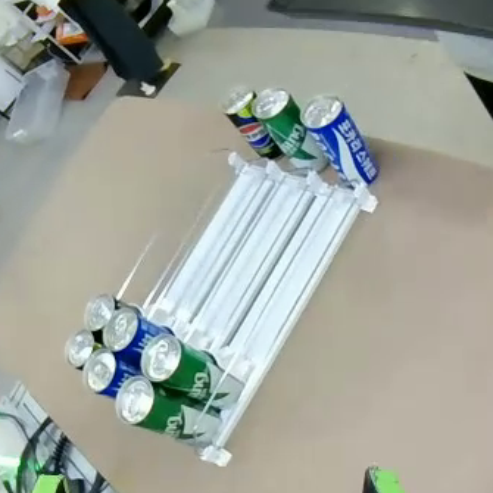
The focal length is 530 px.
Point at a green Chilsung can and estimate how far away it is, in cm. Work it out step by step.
Position in the image: (184, 368)
Edges: (180, 393), (202, 351)
Apparent span = sqrt((202 - 180)^2 + (393 - 351)^2) = 47 px
Physical span: about 5.1 cm
Distance from the camera = focal length * physical span / apparent span = 530 * 5.1 / 47 = 57.5 cm
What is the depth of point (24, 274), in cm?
103.3
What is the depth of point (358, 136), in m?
0.606
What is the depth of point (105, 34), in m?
2.335
